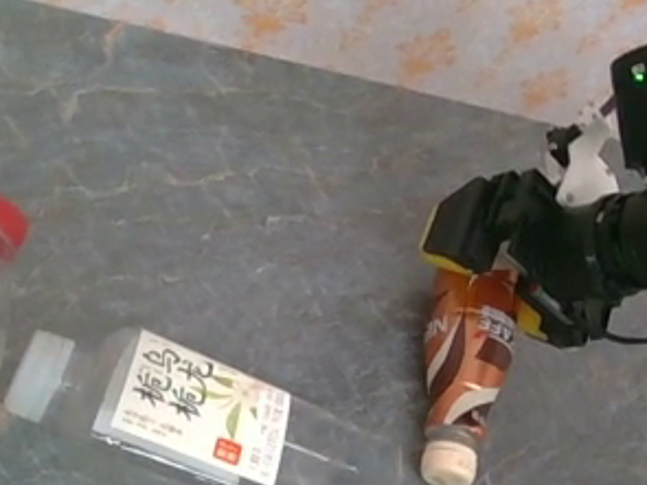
Input: Camera distance of the spot at (42, 479), in metres?
Output: About 0.393 m
Input: What's the distance from my viewpoint to the spot at (55, 356), in metres?
Output: About 0.384 m
Input: Say the depth of the spot at (49, 273). (in metres)
Output: About 0.459 m
Input: I'd like the distance from the camera to the spot at (255, 339). (in metres)
Output: About 0.504 m
